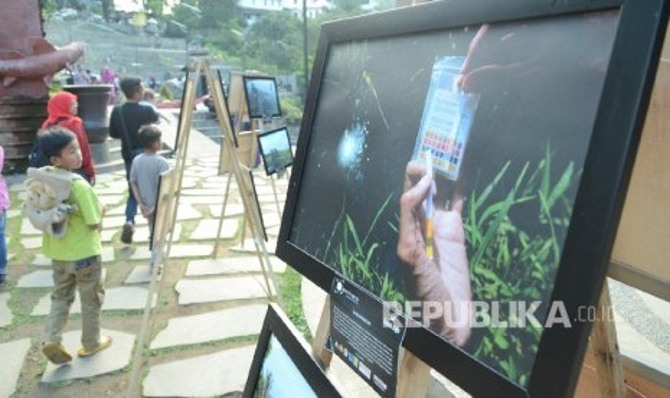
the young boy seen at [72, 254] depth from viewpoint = 362 cm
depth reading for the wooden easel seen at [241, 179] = 397 cm
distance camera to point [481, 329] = 155 cm
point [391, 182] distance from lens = 178 cm
